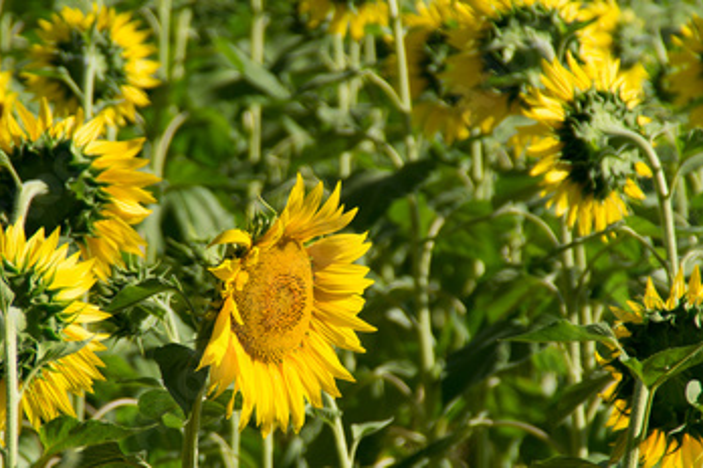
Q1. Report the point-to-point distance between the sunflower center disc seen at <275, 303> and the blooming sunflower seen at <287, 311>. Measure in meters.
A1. Approximately 0.02 meters.

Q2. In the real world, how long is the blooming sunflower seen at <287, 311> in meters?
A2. Approximately 0.23 meters.

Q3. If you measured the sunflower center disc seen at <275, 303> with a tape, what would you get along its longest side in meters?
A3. Approximately 0.11 meters.

